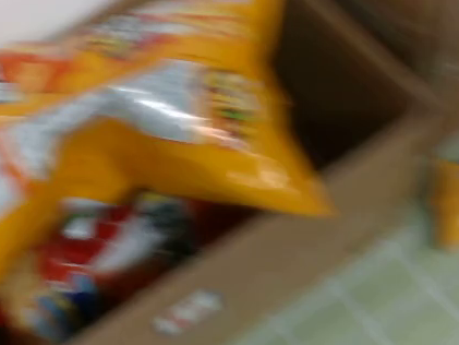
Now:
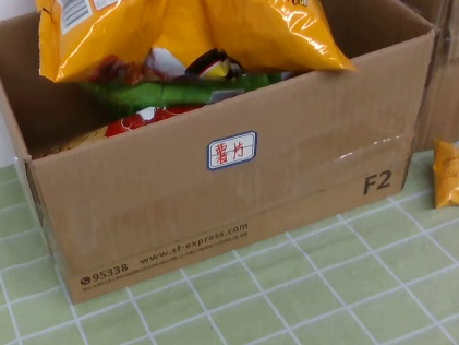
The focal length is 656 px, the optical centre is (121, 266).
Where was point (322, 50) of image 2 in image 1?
[276, 192]
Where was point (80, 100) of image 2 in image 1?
out of view
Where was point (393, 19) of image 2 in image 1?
[363, 67]
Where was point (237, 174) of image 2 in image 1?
[200, 319]
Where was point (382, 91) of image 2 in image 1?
[360, 189]
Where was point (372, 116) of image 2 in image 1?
[352, 209]
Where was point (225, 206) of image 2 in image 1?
[194, 339]
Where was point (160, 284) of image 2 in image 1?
out of view
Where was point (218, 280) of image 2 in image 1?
out of view
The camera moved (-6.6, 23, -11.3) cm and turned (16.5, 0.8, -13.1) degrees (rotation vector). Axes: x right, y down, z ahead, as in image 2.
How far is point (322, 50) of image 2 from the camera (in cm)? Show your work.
Match in image 1: (276, 192)
Lens distortion: small
Corrected for the turn = (276, 192) rotated by (-16.5, -0.8, 13.1) degrees = (260, 418)
Shift in y = 418 − 50 = 368 px
Pixels from centre = 418 − 266 = 152 px
Depth = (focal length × move down − pixels from centre × move ahead) / shift = (656 × 23 − 152 × (-11.3)) / 368 = (15088 − (-1717.6)) / 368 = 16805.6 / 368 = 45.7 cm
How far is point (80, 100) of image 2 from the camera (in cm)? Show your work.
Match in image 1: out of view, so can't triangulate
Depth ≈ 65.4 cm
